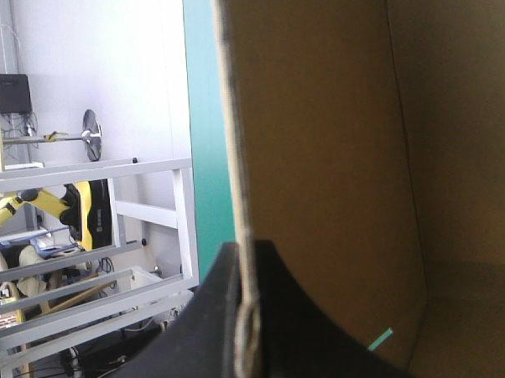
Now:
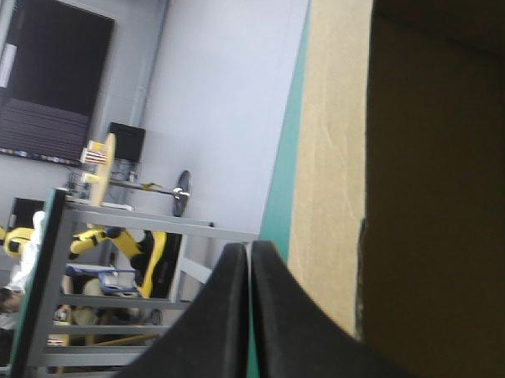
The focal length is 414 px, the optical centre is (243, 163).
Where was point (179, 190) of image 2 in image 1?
[89, 133]
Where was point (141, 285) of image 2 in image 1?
[79, 239]
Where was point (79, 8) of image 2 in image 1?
out of view
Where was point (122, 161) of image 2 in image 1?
[11, 116]
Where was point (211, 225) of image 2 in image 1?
[135, 161]
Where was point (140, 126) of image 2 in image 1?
[19, 71]
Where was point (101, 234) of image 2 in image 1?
[17, 200]
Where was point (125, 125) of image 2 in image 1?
[0, 74]
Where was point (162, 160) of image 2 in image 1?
[58, 105]
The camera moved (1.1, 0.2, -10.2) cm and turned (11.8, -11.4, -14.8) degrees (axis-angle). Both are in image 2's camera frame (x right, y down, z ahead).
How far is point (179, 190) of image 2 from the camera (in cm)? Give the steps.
Match in image 1: (89, 133)
Lens distortion: small
With the camera's turn undone = (89, 133) rotated by (-11.8, 11.4, 14.8) degrees = (178, 191)
Parallax in x = 178 − 179 = -1 px, too small to triangulate
Depth ≈ 428.4 cm
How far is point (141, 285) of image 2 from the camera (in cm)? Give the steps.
Match in image 1: (79, 239)
Lens distortion: small
With the camera's turn undone = (79, 239) rotated by (-11.8, 11.4, 14.8) degrees = (138, 289)
Parallax in y = 289 − 285 = 4 px, too small to triangulate
Depth ≈ 423.1 cm
